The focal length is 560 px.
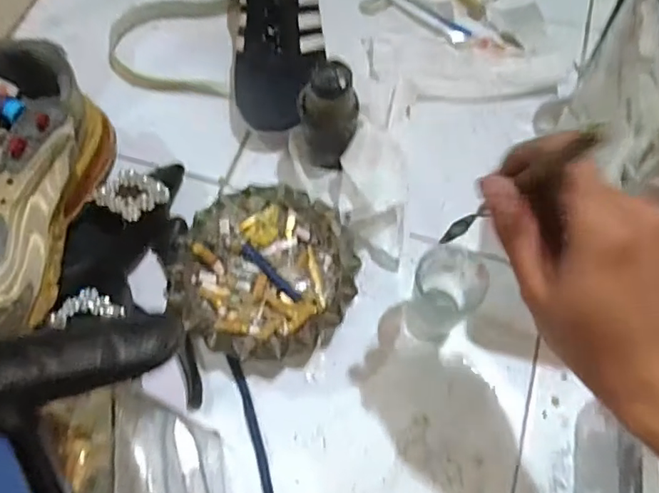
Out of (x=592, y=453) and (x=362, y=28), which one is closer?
(x=592, y=453)

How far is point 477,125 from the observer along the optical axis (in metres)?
0.55

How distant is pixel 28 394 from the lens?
16.2 cm

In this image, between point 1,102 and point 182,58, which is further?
point 182,58

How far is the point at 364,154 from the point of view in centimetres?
47.8

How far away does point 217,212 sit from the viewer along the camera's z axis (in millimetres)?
472

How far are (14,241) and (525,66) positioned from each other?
49.1 centimetres

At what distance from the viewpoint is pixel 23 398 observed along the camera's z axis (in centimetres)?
16.1

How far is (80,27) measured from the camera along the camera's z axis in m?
0.59

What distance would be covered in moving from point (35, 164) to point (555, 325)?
0.36 meters

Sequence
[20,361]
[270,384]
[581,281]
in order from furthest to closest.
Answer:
[270,384]
[581,281]
[20,361]

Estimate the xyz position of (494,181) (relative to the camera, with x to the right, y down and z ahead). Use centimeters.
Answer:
(7.8, -3.1, 26.6)

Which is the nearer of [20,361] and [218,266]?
[20,361]

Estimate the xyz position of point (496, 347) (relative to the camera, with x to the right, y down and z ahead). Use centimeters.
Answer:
(13.4, 8.1, 45.0)

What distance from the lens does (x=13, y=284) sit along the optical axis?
1.244 ft

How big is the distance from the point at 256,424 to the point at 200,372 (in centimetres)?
6.1

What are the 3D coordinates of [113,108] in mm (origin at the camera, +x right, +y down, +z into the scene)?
(-214, -137, 557)

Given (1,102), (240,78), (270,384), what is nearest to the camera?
(1,102)

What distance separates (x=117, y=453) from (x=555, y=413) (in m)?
0.34

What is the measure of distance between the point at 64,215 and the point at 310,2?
1.016ft

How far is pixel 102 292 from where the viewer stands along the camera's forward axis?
17.69 inches

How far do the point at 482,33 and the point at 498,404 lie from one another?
386 mm

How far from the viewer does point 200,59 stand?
1.975 feet
